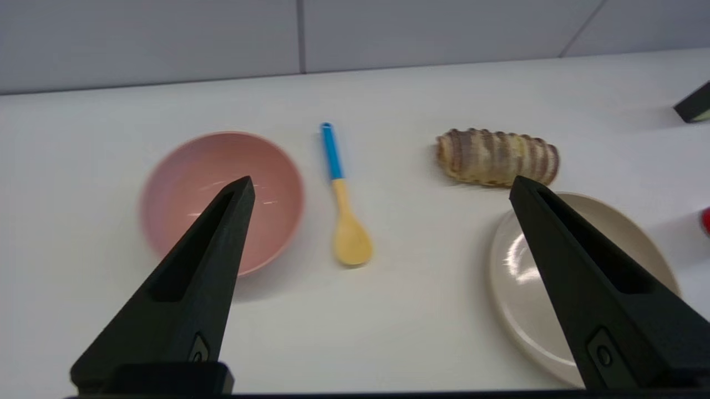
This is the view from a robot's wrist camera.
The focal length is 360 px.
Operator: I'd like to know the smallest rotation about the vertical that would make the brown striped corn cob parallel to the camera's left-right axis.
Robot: 2°.
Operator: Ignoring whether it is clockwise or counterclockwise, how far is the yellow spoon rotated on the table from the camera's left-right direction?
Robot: 72°.
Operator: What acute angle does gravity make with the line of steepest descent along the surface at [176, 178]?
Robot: 28°.
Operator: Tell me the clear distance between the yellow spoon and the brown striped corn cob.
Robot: 116 millimeters.
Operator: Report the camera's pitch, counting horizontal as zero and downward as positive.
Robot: 63°.
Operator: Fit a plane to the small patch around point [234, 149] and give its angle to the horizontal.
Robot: 69°.
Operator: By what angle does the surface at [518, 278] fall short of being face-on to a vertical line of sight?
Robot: 9°.
